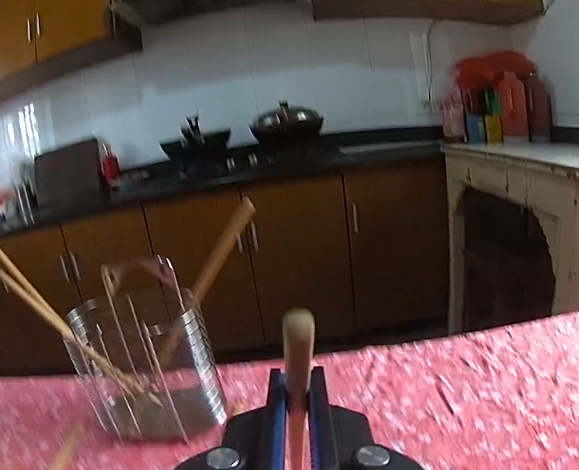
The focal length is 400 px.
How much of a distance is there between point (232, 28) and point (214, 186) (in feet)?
3.192

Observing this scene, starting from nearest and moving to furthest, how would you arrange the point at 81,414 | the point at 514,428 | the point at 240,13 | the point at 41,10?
the point at 514,428, the point at 81,414, the point at 41,10, the point at 240,13

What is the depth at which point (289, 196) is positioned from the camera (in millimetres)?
1476

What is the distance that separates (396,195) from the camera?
4.885ft

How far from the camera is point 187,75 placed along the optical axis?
189.2 cm

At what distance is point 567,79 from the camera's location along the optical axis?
148.3cm

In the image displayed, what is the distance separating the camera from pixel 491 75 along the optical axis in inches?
65.77

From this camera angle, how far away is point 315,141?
181.3 centimetres

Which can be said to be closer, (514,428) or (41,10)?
(514,428)

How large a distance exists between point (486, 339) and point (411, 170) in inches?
43.00

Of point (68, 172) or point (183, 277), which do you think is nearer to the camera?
point (183, 277)

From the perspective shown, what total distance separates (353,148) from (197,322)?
1.713 m

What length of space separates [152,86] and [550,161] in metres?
1.836

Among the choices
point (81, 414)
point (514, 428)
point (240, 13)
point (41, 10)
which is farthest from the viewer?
point (240, 13)

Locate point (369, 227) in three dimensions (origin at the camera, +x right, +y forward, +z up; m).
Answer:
(0.308, 1.520, 0.032)

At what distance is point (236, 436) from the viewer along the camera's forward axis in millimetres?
86

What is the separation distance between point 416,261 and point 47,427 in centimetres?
144.8

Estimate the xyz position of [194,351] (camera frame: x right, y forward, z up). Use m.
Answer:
(-0.090, 0.354, -0.108)

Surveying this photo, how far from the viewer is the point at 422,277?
62.48 inches

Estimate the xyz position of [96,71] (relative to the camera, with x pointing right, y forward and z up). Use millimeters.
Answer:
(-1040, 1858, 918)

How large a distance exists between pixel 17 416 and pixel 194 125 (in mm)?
1344

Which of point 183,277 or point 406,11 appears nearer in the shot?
point 183,277

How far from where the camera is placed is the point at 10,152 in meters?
1.924
